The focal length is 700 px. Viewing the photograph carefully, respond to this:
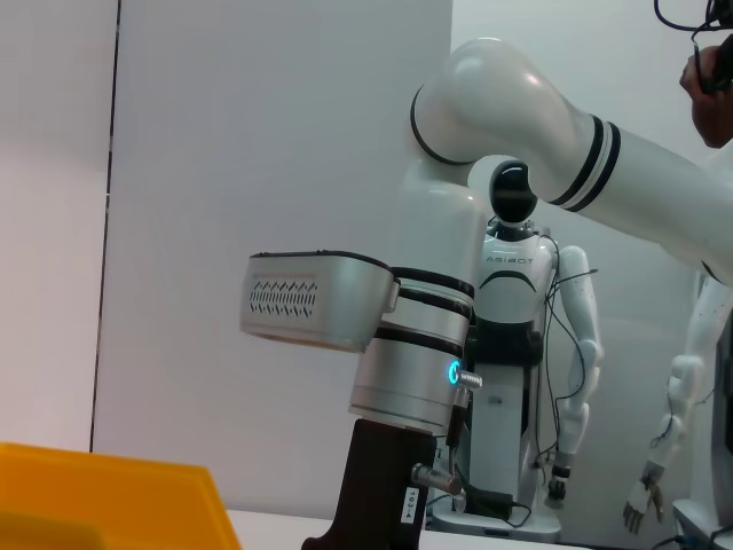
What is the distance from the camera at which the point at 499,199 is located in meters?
2.139

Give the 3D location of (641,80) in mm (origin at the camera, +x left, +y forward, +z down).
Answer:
(-1013, 2524, -708)

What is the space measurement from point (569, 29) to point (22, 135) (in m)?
2.272

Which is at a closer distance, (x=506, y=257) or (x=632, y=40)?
(x=506, y=257)

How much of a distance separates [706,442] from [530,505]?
676 mm

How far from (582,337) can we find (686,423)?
424 millimetres

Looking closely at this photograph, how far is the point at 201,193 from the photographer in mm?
832

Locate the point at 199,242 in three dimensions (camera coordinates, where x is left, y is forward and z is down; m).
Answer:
(0.189, 0.829, -0.043)

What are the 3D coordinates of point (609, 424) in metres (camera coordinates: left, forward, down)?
(-0.927, 2.599, 0.542)

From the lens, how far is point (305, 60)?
2.701 ft

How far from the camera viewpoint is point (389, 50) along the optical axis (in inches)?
31.91

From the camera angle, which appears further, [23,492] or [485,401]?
[485,401]

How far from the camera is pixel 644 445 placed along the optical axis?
101.85 inches

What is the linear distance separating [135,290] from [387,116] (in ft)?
1.189

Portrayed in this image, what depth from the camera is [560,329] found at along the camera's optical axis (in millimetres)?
2457

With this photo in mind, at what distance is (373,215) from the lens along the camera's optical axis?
0.806 meters

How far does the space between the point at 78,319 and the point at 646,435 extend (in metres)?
2.317

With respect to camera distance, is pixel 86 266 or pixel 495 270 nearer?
pixel 86 266

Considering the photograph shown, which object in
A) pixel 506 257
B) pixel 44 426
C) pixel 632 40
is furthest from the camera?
pixel 632 40

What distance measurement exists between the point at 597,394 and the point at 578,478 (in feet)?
1.047

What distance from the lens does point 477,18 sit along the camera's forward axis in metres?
2.578

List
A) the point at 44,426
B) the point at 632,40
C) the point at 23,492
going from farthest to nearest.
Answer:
the point at 632,40 → the point at 44,426 → the point at 23,492

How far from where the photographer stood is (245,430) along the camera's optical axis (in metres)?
0.813
